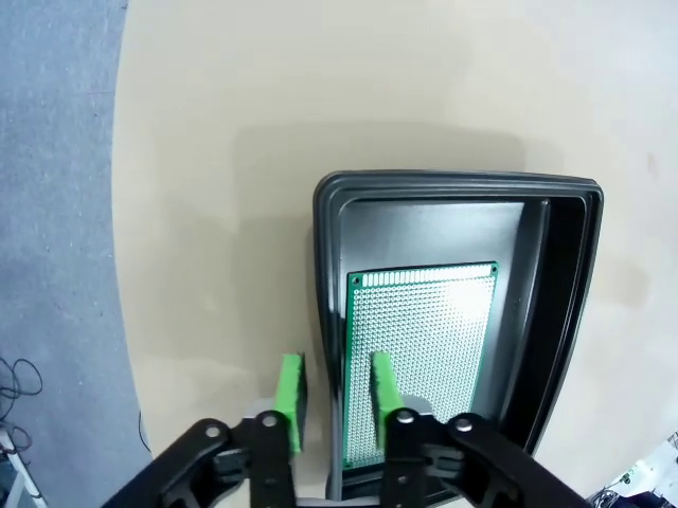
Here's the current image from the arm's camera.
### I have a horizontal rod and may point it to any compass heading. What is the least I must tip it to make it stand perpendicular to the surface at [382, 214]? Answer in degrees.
Roughly 83°

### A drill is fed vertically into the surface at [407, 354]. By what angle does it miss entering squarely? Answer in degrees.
Roughly 1°

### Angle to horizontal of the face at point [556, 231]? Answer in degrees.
Roughly 82°

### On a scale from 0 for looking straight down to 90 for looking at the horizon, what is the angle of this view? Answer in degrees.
Roughly 22°

